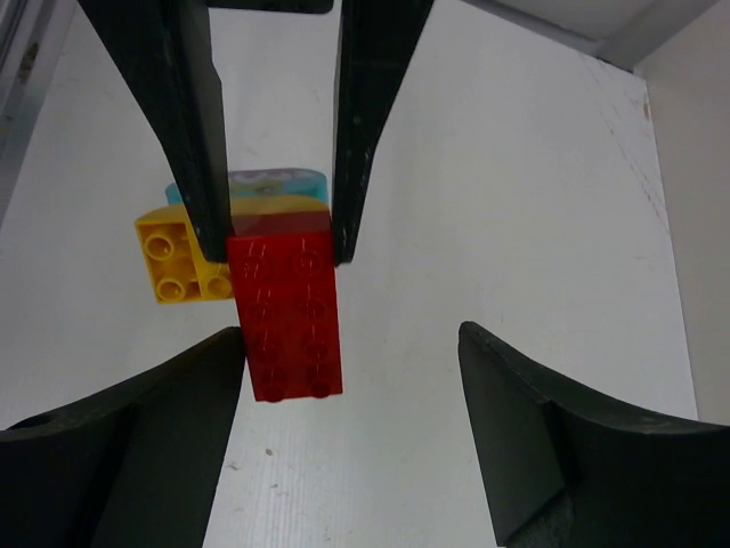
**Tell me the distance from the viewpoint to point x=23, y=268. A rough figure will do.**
31 centimeters

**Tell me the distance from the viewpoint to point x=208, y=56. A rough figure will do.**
11 centimeters

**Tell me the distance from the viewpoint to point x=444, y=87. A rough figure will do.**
50 centimeters

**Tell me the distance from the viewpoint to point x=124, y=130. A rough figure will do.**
36 centimeters

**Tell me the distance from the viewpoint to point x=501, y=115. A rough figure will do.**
52 centimeters

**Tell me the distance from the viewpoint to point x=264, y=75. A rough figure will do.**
42 centimeters

